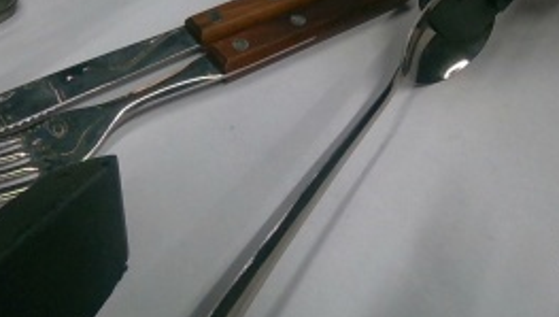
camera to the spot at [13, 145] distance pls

5.6 in

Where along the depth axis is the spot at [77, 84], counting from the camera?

6.2 in

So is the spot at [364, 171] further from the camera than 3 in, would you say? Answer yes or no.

Yes

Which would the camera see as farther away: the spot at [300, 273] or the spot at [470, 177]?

The spot at [470, 177]

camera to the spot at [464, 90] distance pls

7.0 in

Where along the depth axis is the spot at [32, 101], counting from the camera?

6.0 in

